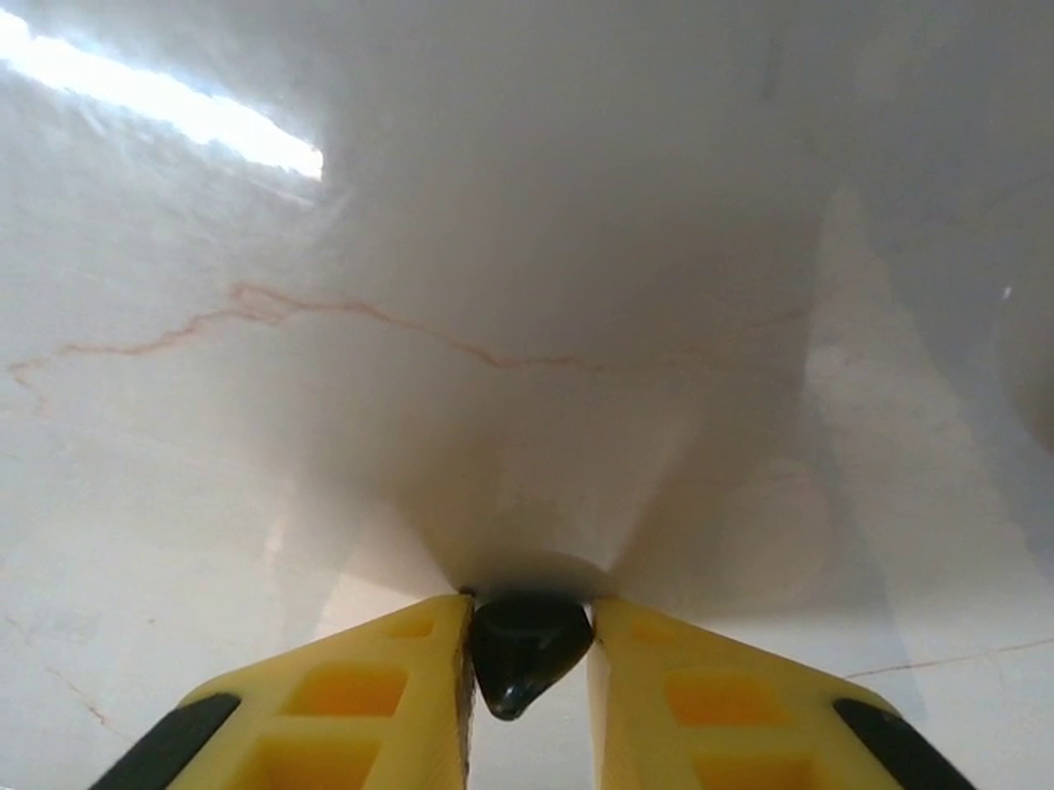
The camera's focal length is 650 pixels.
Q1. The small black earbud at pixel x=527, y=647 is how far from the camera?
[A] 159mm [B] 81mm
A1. [B]

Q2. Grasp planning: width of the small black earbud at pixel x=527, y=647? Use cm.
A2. 1.7cm

